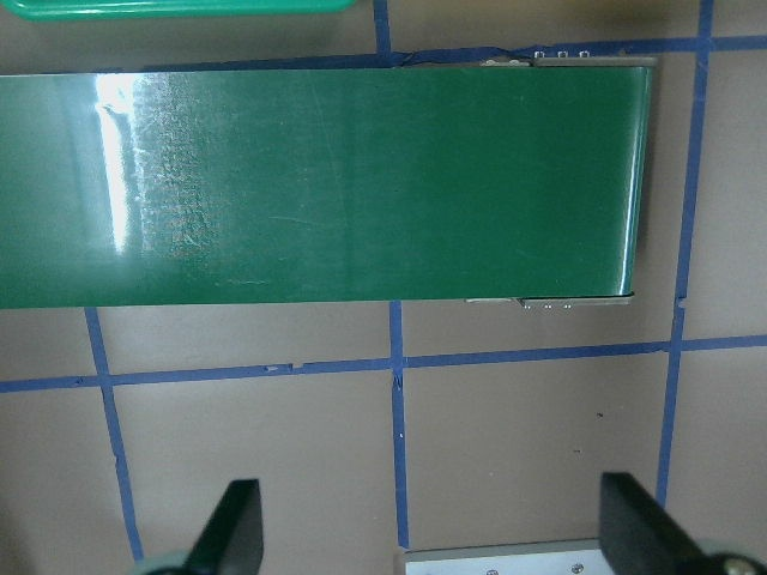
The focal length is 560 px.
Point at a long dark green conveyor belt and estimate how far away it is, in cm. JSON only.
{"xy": [424, 182], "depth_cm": 36.3}
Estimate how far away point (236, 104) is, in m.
0.35
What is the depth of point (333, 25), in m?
0.40
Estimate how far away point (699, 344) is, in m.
0.47
